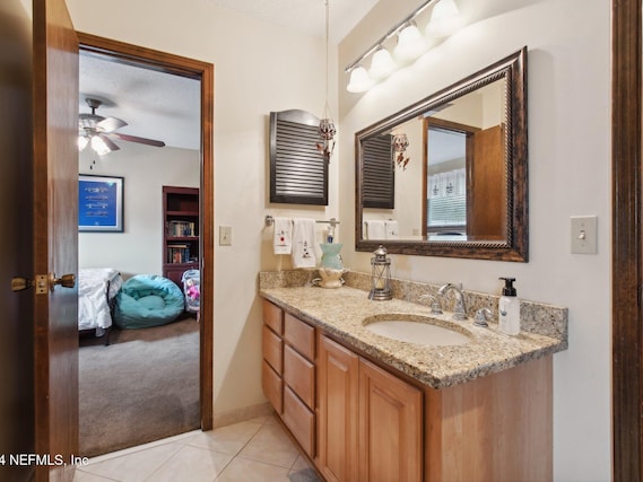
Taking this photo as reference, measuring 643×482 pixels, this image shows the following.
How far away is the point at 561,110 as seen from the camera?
1.00 metres

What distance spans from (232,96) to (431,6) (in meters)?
1.17

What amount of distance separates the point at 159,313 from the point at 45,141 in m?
3.22

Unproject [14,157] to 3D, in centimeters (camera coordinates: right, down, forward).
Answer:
(-119, -32, 124)

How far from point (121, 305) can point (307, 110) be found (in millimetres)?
3148

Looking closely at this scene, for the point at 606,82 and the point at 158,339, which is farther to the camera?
the point at 158,339

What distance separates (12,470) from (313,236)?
1676 millimetres

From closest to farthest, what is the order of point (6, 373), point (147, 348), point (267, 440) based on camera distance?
1. point (6, 373)
2. point (267, 440)
3. point (147, 348)

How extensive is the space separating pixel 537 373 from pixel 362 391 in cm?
54

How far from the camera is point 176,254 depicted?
4.81 m

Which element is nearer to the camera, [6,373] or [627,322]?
[627,322]

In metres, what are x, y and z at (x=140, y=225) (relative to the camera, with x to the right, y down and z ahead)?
(-2.65, -0.23, 4.66)

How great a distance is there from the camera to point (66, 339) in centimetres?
133

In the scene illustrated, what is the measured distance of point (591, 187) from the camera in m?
0.93

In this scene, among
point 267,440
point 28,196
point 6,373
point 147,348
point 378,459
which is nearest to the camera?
point 378,459

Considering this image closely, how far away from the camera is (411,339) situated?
127 centimetres

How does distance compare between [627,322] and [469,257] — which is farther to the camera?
[469,257]

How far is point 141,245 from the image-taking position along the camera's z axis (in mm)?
4644

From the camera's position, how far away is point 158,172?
4.76 m

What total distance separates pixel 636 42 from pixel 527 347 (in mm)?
884

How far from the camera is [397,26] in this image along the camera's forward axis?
5.14 ft

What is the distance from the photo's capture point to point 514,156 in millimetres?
1115

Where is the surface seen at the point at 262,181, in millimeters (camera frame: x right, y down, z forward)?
(-372, -380, 2007)
